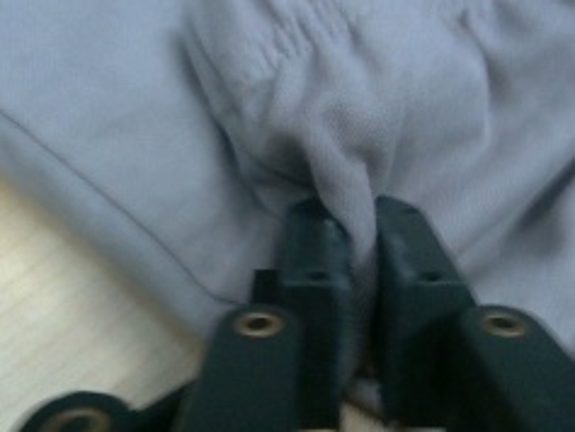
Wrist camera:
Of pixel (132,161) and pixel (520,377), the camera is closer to pixel (520,377).
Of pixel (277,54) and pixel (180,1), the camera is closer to pixel (277,54).
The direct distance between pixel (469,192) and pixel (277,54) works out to 4.9 cm.
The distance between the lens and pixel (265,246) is 10.0 cm.
